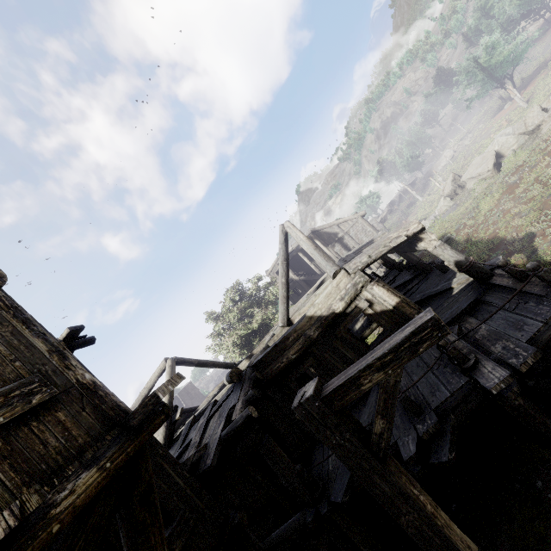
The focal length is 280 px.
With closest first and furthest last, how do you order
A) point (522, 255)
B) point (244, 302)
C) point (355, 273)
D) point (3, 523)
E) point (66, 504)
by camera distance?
1. point (3, 523)
2. point (66, 504)
3. point (355, 273)
4. point (522, 255)
5. point (244, 302)

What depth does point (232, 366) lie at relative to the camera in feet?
58.3

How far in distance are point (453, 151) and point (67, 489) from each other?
70.3 meters

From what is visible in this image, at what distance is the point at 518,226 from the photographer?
11.8 m

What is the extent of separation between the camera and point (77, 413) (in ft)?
9.51

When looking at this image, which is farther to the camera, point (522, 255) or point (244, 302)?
point (244, 302)

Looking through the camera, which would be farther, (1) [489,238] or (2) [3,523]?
(1) [489,238]

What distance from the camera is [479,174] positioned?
22.1 metres

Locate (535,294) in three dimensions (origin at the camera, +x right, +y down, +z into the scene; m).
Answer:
(5.59, 0.40, 5.91)

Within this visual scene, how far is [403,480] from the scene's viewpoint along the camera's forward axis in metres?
2.53

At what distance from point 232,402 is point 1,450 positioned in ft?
19.8

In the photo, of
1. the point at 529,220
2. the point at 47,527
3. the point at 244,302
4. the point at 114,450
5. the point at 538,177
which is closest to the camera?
the point at 47,527

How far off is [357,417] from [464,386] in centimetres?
322

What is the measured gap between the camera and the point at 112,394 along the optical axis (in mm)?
3311

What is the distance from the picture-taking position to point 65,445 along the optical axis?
261 centimetres

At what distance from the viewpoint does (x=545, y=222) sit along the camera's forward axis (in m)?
10.6

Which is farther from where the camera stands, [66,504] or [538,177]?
[538,177]

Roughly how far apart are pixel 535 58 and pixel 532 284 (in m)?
74.5

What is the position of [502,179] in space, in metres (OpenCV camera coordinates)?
(12.74, -5.39, 15.48)

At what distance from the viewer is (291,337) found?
8773mm

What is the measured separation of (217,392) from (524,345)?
516 inches

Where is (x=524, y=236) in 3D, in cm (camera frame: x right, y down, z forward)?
(1010, -159, 1116)

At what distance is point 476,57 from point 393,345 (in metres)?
58.7
